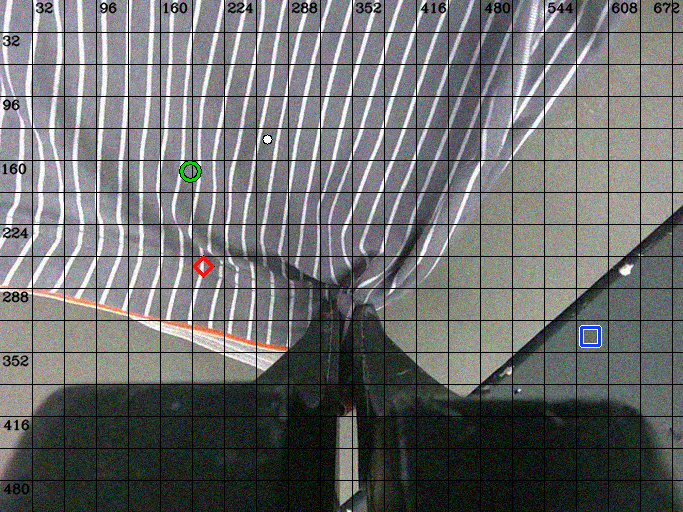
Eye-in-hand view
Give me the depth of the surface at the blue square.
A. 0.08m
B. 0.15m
B
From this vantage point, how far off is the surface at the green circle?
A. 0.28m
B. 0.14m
B
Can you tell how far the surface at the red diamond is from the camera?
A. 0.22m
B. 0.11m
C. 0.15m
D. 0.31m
C
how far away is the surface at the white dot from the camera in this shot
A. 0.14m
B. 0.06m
A
